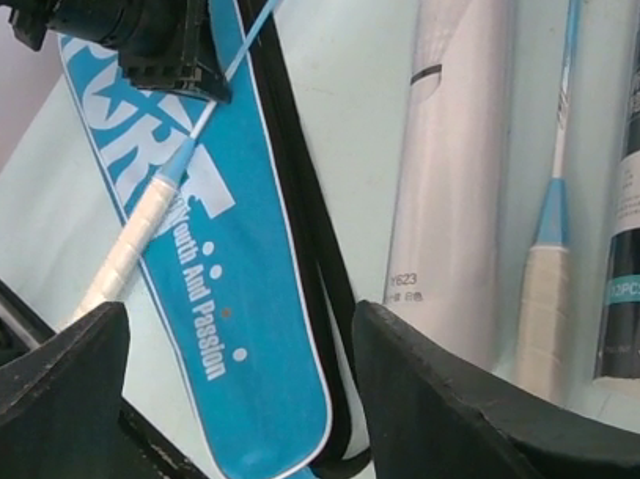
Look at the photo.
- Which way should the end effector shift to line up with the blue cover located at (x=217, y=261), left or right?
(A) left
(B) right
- A
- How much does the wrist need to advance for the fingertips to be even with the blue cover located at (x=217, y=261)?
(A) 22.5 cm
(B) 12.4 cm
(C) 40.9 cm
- A
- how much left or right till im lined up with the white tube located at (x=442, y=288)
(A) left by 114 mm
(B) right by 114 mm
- B
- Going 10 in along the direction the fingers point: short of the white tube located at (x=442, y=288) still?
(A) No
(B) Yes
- A
